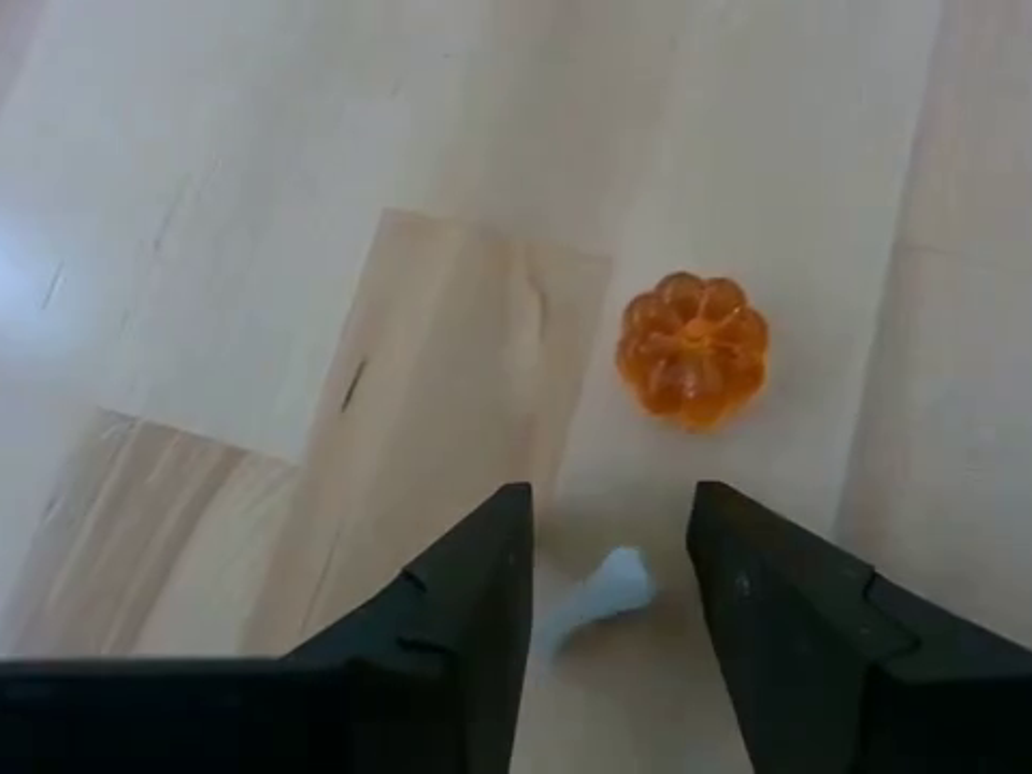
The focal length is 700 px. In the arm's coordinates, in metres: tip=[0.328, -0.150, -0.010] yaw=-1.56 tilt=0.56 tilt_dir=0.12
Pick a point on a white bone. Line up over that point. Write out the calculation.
White bone: at (598, 603)
Where the gripper would land: (618, 515)
Error right in the image ≈ -0.004 m
Error up in the image ≈ -0.013 m
Image right, in the arm's axes = (cos(yaw), sin(yaw)) = (cos(-1.56), sin(-1.56)) = (0.011, -1.000)
Image up, in the arm's axes = (-sin(yaw), cos(yaw)) = (1.000, 0.011)
Move = error right × image right + error up × image up = -0.004 × (0.011, -1.000) + (-0.013) × (1.000, 0.011) = (-0.013, 0.004) m
Target = tip + move = (0.328, -0.150) + (-0.013, 0.004) = (0.315, -0.146) m
Length of the move = √((-0.013)² + 0.004²) = 0.014 m
Lined up before moving (within 0.02 m)? 0.014 < 0.02, so yes
